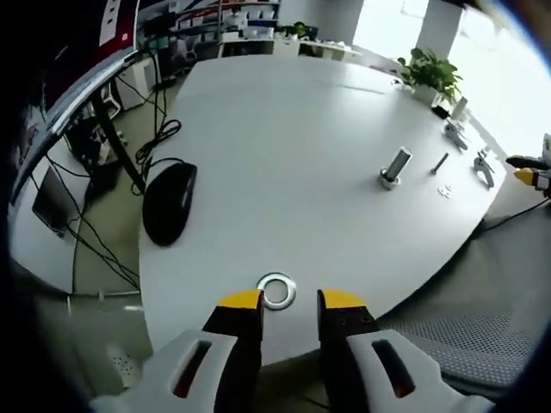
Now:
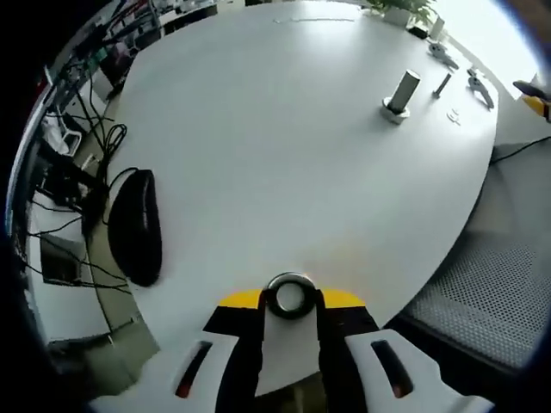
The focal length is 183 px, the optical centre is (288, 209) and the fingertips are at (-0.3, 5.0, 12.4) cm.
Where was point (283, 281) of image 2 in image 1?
[272, 279]
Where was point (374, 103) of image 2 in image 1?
[374, 170]
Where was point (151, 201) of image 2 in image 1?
[191, 188]
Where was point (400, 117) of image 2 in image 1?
[393, 184]
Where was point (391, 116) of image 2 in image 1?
[385, 183]
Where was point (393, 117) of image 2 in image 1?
[387, 184]
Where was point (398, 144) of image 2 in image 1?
[385, 206]
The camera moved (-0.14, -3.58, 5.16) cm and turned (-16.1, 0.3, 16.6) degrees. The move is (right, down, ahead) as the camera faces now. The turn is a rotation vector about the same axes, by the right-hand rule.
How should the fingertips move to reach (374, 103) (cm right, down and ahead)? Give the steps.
Match in image 1: (374, 170)
Lens distortion: too large to triangulate
Depth ~ 17.4 cm
Right of the camera ~ 10.4 cm
Down from the camera ~ -12.7 cm
From the fingertips = (right, down, depth) - fingertips = (10.4, -12.7, 17.4) - (-0.3, 5.0, 12.4) = (10.7, -17.7, 5.0) cm
Between the fingers? no
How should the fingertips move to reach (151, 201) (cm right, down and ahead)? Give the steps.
Match in image 1: (191, 188)
Lens distortion: too large to triangulate
Depth ~ 13.1 cm
Right of the camera ~ -12.4 cm
Down from the camera ~ -0.7 cm
From the fingertips = (right, down, depth) - fingertips = (-12.4, -0.7, 13.1) - (-0.3, 5.0, 12.4) = (-12.1, -5.7, 0.7) cm
Between the fingers? no
